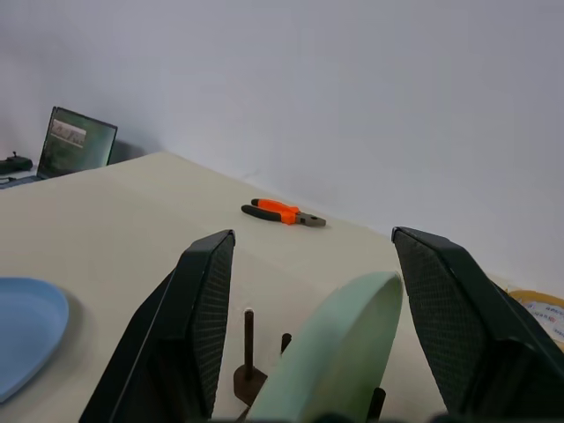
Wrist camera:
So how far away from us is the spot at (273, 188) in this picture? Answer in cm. 70.1 cm
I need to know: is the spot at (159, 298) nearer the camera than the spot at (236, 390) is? yes
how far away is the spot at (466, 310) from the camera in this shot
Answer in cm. 6.5 cm
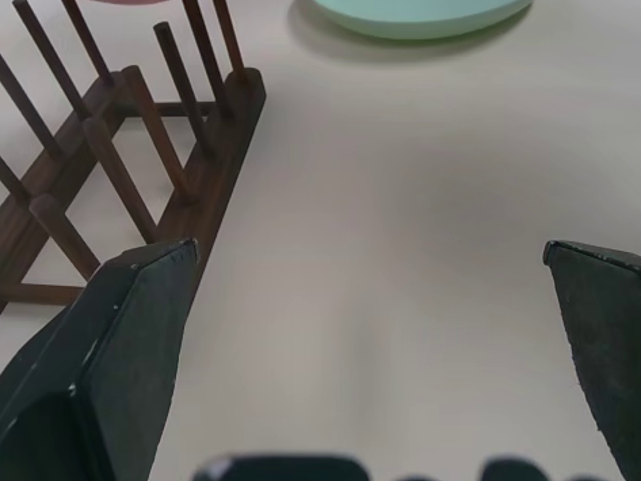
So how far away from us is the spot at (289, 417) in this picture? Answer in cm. 20.5 cm
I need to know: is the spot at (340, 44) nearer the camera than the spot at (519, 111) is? no
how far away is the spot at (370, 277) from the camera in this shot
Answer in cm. 24.1 cm
